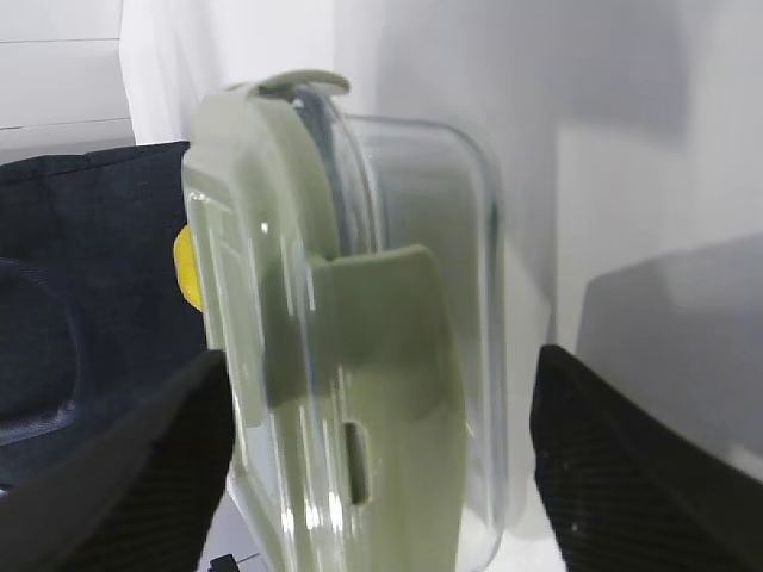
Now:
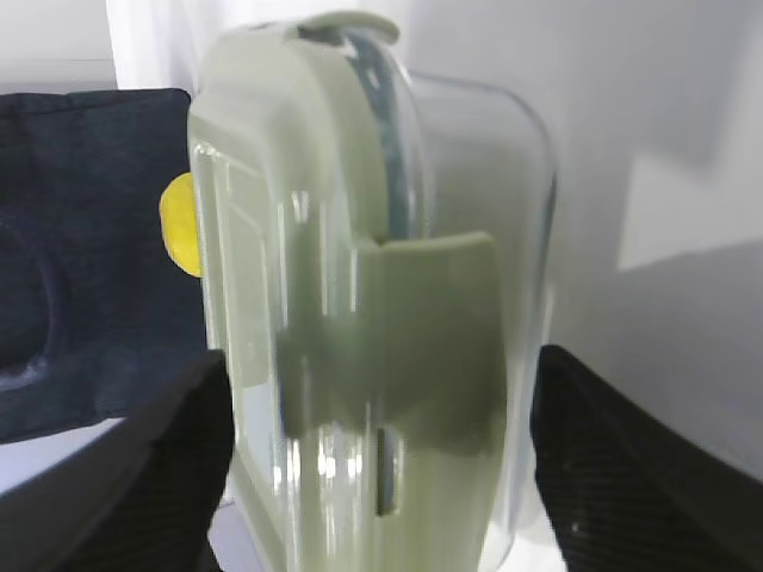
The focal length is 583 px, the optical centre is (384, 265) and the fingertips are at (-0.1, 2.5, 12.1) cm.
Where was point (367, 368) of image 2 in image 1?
[328, 371]
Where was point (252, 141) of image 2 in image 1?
[226, 184]
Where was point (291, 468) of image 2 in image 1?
[280, 470]
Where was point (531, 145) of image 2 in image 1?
[470, 171]
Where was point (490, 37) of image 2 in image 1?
[437, 81]
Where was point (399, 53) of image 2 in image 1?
[367, 100]
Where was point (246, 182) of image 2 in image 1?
[228, 218]
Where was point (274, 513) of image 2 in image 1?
[273, 515]
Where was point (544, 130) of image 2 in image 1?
[482, 157]
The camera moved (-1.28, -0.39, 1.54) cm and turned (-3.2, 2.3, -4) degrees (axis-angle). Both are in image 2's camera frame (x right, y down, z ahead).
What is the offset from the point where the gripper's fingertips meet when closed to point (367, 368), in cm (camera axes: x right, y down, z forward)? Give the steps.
Match in image 1: (328, 371)
Lens distortion: small
Without the rotation = (328, 371) rotated by (3.2, -2.3, 4) degrees = (299, 333)
Parallax in x = 299 - 367 = -68 px
Pixels from centre = 299 - 384 = -85 px
Depth = (focal length * move right - pixels from centre * move ahead) / parallax = (583 * (-1.28) - (-85) * 1.54) / (-68) = (-746.24 - (-130.9)) / (-68) = -615.34 / (-68) = 9.0 cm
Right of the camera = (x - centre x) * depth / focal length = (367 - 384) * 9.0 / 583 = -0.3 cm
Down from the camera = (y - centre y) * depth / focal length = (368 - 265) * 9.0 / 583 = 1.6 cm
Offset = (right, down, depth) - fingertips = (-0.3, 1.6, 9.0) - (-0.1, 2.5, 12.1) = (-0.2, -0.9, -3.1) cm
Between the fingers? no
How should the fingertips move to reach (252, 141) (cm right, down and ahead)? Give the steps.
Match in image 1: (226, 184)
Lens distortion: small
Without the rotation = (226, 184) rotated by (3.2, -2.3, 4) degrees = (206, 137)
Parallax in x = 206 - 252 = -46 px
Pixels from centre = 206 - 384 = -178 px
Depth = (focal length * move right - pixels from centre * move ahead) / parallax = (583 * (-1.28) - (-178) * 1.54) / (-46) = (-746.24 - (-274.12)) / (-46) = -472.12 / (-46) = 10.3 cm
Right of the camera = (x - centre x) * depth / focal length = (252 - 384) * 10.3 / 583 = -2.3 cm
Down from the camera = (y - centre y) * depth / focal length = (141 - 265) * 10.3 / 583 = -2.2 cm
Offset = (right, down, depth) - fingertips = (-2.3, -2.2, 10.3) - (-0.1, 2.5, 12.1) = (-2.2, -4.7, -1.8) cm
Between the fingers? no
